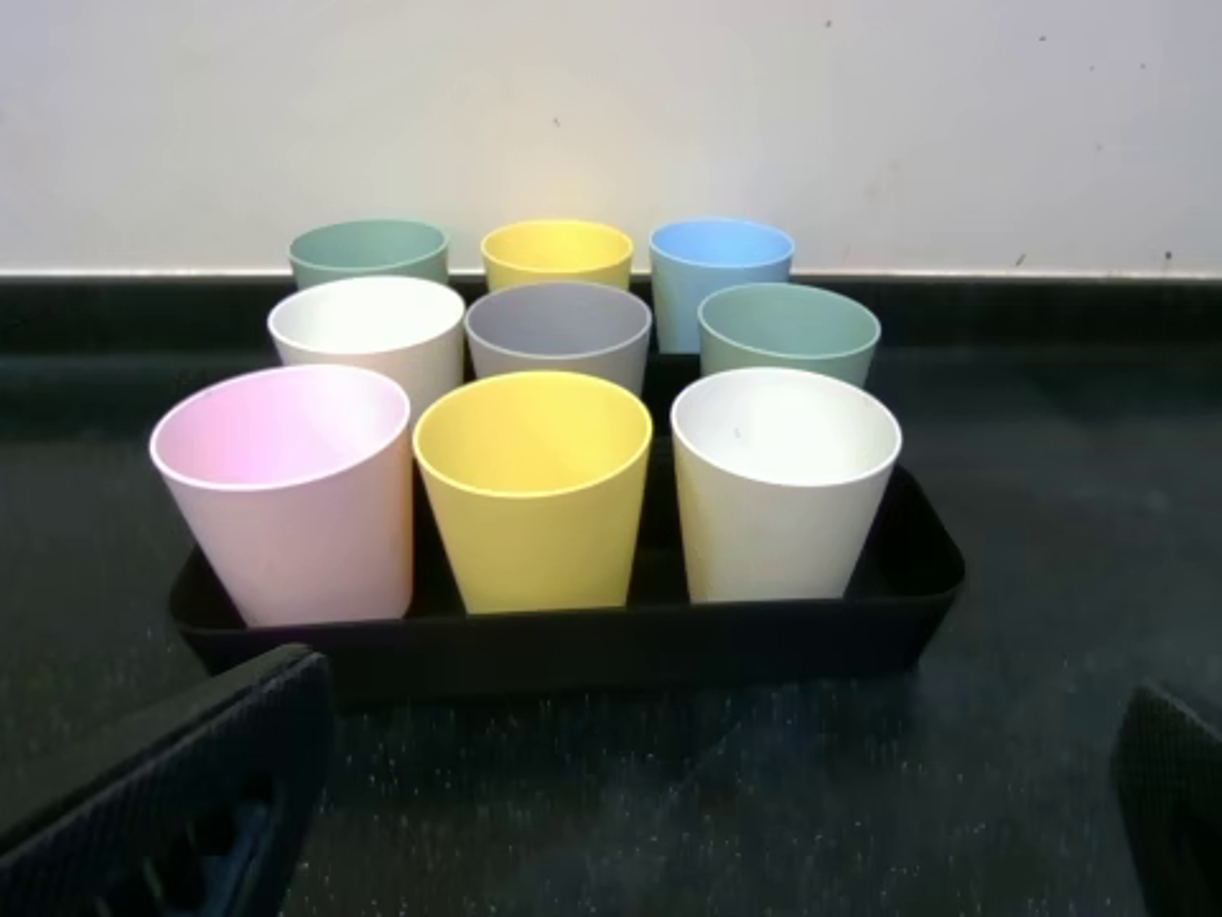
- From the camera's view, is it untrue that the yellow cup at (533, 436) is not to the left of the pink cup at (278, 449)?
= no
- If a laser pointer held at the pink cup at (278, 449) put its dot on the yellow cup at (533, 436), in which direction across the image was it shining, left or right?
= right
